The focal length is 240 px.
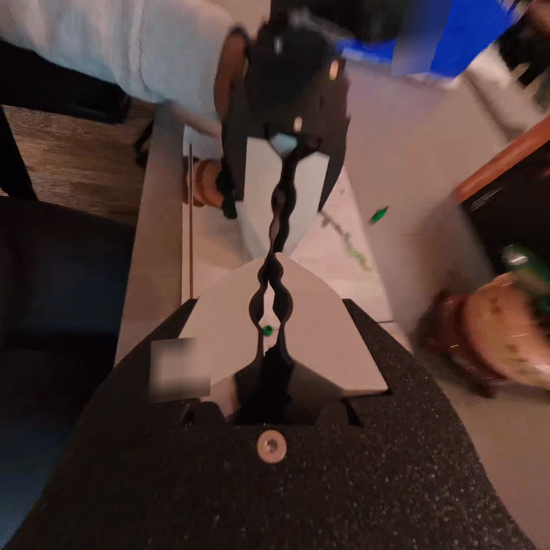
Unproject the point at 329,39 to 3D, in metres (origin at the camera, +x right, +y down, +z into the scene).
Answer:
(0.032, -0.139, 0.146)

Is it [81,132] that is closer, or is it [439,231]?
[439,231]

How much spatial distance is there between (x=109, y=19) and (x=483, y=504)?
31.6 centimetres

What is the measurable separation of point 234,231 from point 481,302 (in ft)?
0.640

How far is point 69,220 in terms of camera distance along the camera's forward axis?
31.0 centimetres

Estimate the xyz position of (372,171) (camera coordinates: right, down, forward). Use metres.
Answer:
(0.118, -0.125, 0.300)

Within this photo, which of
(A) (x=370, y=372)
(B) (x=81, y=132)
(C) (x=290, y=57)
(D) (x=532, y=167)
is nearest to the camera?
(A) (x=370, y=372)

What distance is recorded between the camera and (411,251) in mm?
260

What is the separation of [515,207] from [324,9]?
283mm

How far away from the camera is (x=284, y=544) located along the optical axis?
0.038m

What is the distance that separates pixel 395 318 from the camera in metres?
0.219

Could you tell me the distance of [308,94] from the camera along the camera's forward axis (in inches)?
6.30

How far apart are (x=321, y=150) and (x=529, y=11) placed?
96.62 inches

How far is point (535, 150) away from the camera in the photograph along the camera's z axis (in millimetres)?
247

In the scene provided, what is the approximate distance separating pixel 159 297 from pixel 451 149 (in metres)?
0.453

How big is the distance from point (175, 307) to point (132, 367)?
10.8 cm

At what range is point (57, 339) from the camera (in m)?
0.273

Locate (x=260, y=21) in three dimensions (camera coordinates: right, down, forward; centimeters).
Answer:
(-2.3, -38.4, 37.6)

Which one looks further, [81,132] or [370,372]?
[81,132]

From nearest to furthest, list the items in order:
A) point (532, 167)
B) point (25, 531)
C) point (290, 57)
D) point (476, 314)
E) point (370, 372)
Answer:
point (25, 531)
point (370, 372)
point (290, 57)
point (476, 314)
point (532, 167)

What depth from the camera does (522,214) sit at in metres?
0.256

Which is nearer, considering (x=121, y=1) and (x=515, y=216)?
(x=121, y=1)

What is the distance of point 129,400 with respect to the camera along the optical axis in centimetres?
6.0
